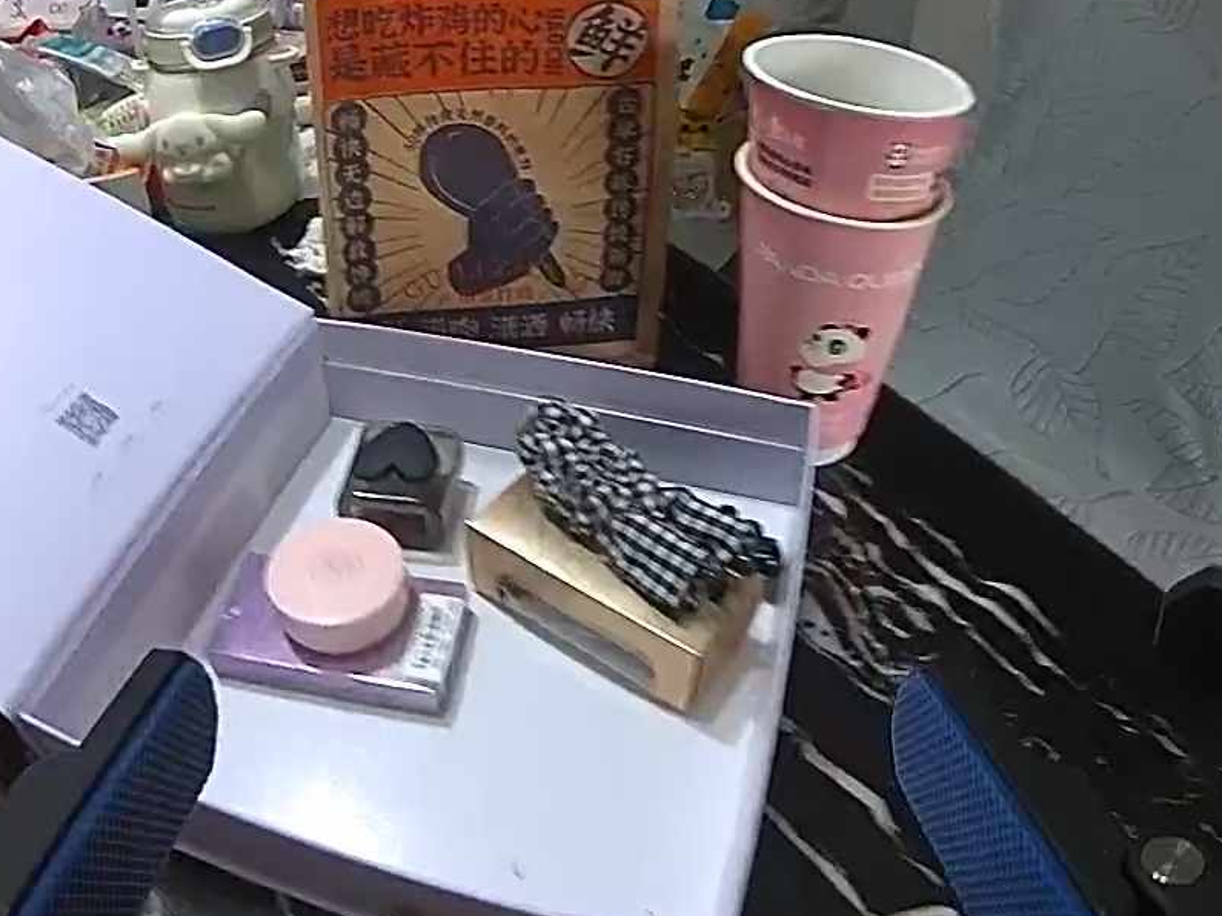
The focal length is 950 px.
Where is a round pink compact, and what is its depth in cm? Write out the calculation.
Pixel: (340, 594)
Edges: (274, 608), (405, 564)
Apparent size = sqrt((405 - 274)^2 + (608 - 564)^2) = 138 px
Real size: about 4.8 cm
Distance from the camera = focal length * real size / apparent size = 950 * 4.8 / 138 = 33.0 cm
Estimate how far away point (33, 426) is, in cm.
31.2
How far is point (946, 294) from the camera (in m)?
0.865
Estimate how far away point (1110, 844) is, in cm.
7.0
